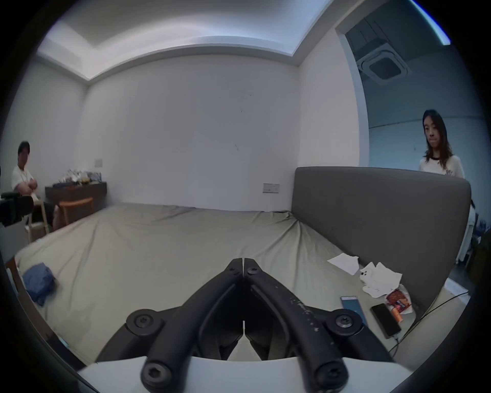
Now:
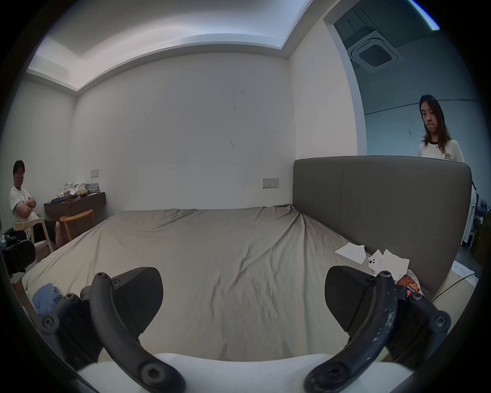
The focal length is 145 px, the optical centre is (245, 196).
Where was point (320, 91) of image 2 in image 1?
[326, 101]
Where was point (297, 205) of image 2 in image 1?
[295, 212]
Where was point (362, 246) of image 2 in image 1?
[356, 258]
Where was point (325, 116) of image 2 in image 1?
[330, 126]
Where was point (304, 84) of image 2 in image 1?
[312, 93]
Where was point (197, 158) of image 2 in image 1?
[201, 157]
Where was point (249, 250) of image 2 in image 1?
[242, 251]
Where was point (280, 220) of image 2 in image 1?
[276, 225]
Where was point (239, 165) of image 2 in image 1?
[241, 168]
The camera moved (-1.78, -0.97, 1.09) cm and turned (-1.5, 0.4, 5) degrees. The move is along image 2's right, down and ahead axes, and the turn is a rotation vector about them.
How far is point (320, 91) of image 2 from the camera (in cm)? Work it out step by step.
In image 1: (326, 101)
Lens distortion: too large to triangulate
Depth by eye ≈ 89.9 cm
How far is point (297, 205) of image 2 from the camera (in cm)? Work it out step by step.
In image 1: (295, 212)
Lens distortion: small
Without the rotation = (295, 212) rotated by (1.5, -0.4, -5) degrees = (295, 204)
Shift in x = 295 − 297 = -2 px, too small to triangulate
Depth by eye ≈ 140.3 cm
